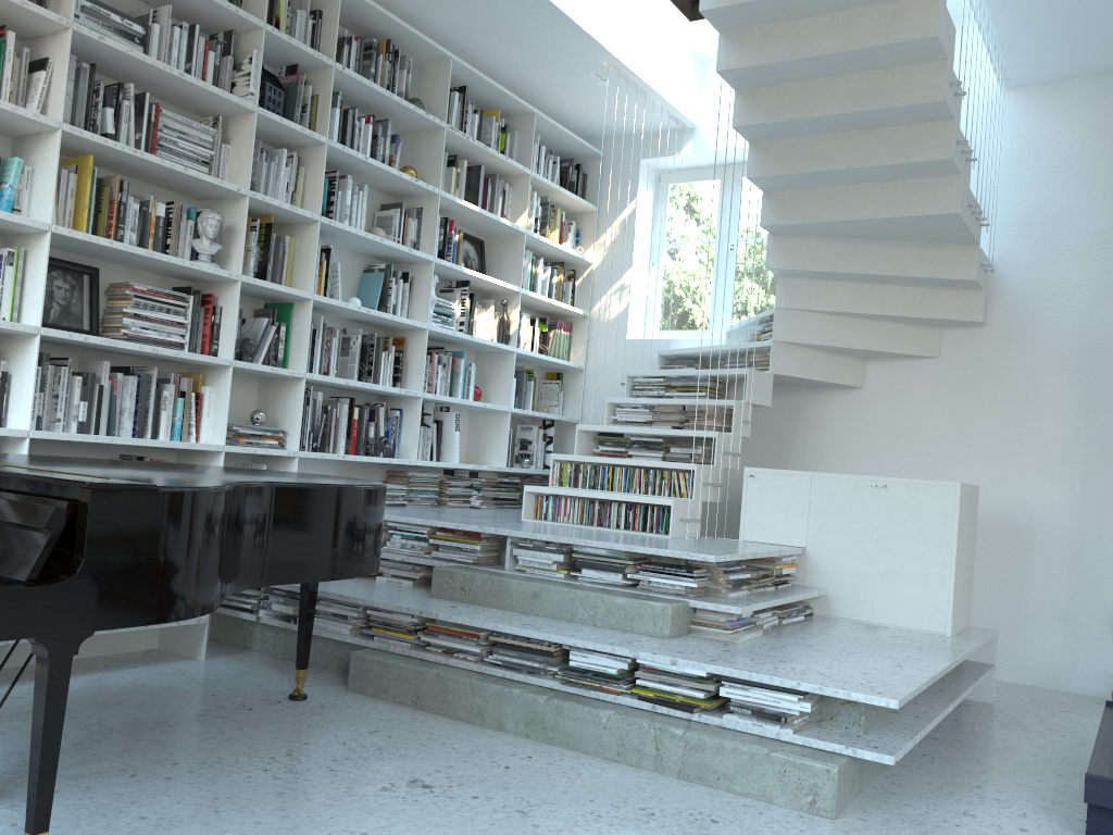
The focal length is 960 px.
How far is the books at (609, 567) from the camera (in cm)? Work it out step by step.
Opposite edges: (575, 563), (636, 570)
True size: about 25.5 cm
Size in pixels = sqrt((636 - 575)^2 + (570 - 563)^2) = 61 px
Distance = focal length * true size / size in pixels = 960 * 25.5 / 61 = 401.3 cm
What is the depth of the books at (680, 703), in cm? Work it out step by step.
Opposite edges: (632, 693), (727, 701)
True size: about 31.9 cm
Size in pixels = sqrt((727 - 632)^2 + (701 - 693)^2) = 95 px
Distance = focal length * true size / size in pixels = 960 * 31.9 / 95 = 322.4 cm
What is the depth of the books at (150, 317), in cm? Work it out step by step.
Opposite edges: (105, 313), (187, 322)
True size: about 34.1 cm
Size in pixels = sqrt((187 - 105)^2 + (322 - 313)^2) = 82 px
Distance = focal length * true size / size in pixels = 960 * 34.1 / 82 = 399.2 cm
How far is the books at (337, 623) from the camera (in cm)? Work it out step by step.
Opposite edges: (314, 619), (367, 624)
True size: about 22.2 cm
Size in pixels = sqrt((367 - 314)^2 + (624 - 619)^2) = 53 px
Distance = focal length * true size / size in pixels = 960 * 22.2 / 53 = 402.1 cm
